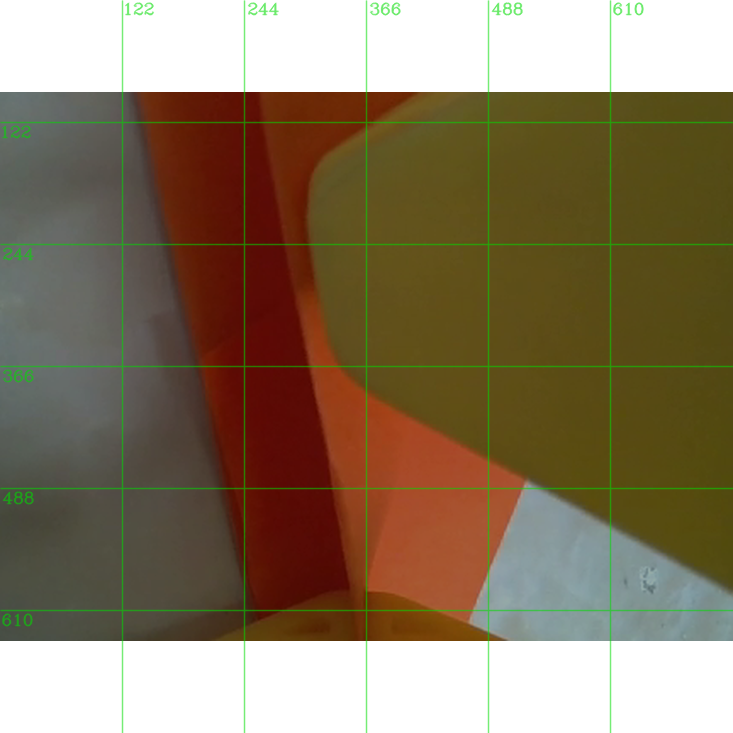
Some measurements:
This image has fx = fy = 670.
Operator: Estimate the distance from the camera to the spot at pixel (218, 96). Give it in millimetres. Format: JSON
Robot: {"value_mm": 78}
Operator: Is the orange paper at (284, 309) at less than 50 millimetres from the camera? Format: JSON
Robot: {"value": false}
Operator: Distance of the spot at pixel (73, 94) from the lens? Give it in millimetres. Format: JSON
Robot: {"value_mm": 69}
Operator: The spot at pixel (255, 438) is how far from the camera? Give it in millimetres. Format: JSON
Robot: {"value_mm": 84}
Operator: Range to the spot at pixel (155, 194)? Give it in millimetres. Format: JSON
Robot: {"value_mm": 76}
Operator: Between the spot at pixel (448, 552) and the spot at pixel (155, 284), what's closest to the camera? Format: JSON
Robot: {"value": "spot at pixel (155, 284)"}
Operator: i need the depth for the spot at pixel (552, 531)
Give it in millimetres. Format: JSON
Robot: {"value_mm": 130}
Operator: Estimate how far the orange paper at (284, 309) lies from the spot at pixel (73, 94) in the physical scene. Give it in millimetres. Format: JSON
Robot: {"value_mm": 33}
